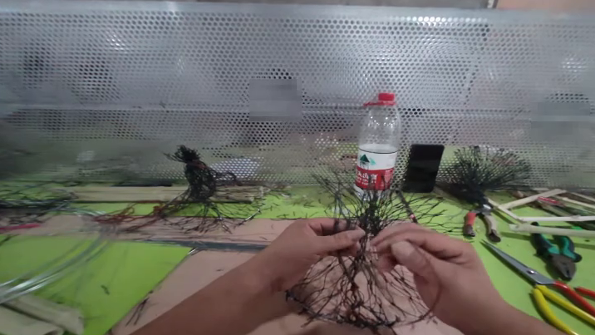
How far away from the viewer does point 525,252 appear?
0.38 m

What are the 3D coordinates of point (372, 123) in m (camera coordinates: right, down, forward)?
(0.161, -0.123, 0.555)

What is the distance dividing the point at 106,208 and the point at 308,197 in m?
0.47

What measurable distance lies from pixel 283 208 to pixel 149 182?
44.9cm

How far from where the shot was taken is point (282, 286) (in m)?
0.28

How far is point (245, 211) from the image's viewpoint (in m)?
0.61

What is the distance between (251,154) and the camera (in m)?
1.21

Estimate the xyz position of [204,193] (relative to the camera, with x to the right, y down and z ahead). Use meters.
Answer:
(-0.205, 0.081, 0.628)

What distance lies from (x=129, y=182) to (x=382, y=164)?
28.69 inches

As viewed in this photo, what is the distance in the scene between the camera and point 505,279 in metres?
0.32

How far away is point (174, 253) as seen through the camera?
1.547 feet

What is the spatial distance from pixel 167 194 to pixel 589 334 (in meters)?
0.83

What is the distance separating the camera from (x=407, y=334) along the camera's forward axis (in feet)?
0.85

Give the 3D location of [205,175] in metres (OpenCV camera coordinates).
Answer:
(-0.200, 0.029, 0.626)

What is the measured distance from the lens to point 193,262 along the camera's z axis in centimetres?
44.3

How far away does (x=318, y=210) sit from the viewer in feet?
1.97

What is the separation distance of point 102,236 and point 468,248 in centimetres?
64.0
